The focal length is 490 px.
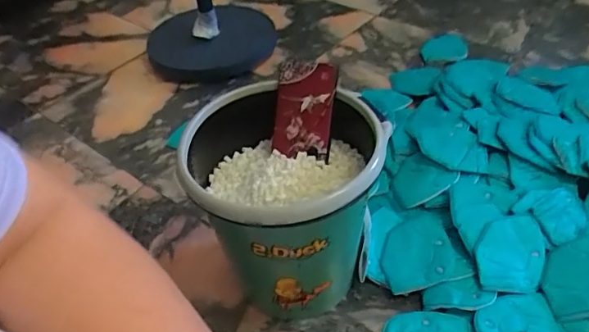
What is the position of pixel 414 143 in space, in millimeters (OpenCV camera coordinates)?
(212, -40, 882)

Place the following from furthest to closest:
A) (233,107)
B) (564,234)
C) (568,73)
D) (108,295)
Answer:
(568,73) → (564,234) → (233,107) → (108,295)

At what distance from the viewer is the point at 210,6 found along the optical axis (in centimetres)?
120.2

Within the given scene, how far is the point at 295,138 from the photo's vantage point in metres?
0.648

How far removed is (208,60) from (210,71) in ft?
0.212

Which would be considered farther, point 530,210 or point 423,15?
point 423,15

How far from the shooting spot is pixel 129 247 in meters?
0.299

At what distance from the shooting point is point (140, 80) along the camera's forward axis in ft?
4.032

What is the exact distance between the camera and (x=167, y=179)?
969 millimetres

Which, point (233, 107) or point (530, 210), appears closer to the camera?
point (233, 107)

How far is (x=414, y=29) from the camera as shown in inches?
50.73

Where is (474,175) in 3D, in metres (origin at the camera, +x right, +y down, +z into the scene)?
(0.296, 0.015, 0.816)

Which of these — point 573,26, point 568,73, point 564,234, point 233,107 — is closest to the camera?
point 233,107

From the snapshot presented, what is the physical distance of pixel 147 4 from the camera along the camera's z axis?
1478 mm

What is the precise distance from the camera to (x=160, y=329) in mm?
274

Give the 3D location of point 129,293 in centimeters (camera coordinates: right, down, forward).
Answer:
(-9.5, 7.3, 28.1)

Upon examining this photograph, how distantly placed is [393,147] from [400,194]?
0.104 meters

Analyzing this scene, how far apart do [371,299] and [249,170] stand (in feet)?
0.880

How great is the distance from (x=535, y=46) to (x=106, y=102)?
1034 millimetres

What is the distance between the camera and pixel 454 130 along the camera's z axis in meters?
0.884

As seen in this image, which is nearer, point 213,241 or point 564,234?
point 564,234

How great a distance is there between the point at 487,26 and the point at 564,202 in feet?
2.029

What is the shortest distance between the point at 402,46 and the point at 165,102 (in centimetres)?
58.9
